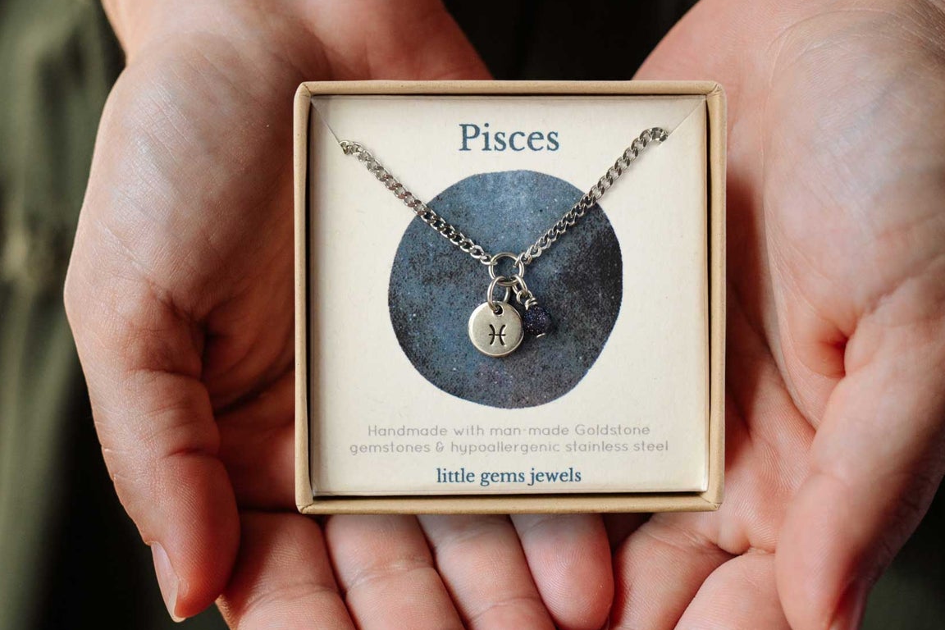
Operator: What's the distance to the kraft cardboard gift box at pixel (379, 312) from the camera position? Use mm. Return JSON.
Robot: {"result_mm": 274}
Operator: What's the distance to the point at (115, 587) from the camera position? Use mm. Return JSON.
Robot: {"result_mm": 328}
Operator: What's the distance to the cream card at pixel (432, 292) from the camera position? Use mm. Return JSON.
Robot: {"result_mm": 276}
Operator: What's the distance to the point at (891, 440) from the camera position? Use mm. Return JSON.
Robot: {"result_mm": 239}
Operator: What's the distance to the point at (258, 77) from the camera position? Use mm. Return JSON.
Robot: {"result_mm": 279}
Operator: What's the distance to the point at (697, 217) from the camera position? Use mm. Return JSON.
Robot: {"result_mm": 277}
